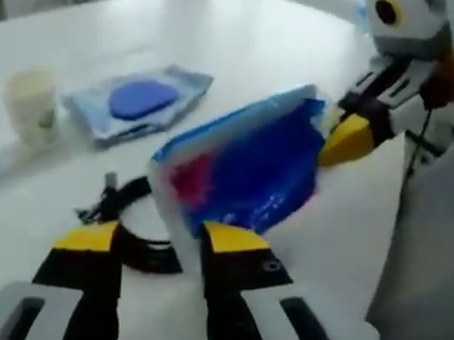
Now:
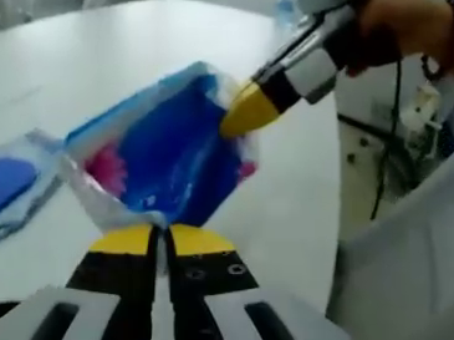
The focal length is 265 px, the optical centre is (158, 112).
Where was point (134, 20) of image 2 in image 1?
[232, 6]
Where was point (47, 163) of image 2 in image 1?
[186, 89]
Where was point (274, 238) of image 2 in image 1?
[356, 165]
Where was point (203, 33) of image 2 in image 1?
[293, 24]
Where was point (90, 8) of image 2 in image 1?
out of view
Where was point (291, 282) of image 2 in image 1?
[369, 196]
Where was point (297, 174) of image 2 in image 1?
hidden
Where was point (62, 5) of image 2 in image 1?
out of view
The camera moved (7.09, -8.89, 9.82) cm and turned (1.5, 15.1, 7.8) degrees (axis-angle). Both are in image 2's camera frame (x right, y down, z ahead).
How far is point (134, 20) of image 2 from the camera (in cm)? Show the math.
Same point in image 1: (232, 6)
Lens distortion: too large to triangulate
Depth by eye ≈ 109.2 cm
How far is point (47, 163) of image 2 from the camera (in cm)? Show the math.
Same point in image 1: (186, 89)
Lens distortion: too large to triangulate
Depth by eye ≈ 31.2 cm
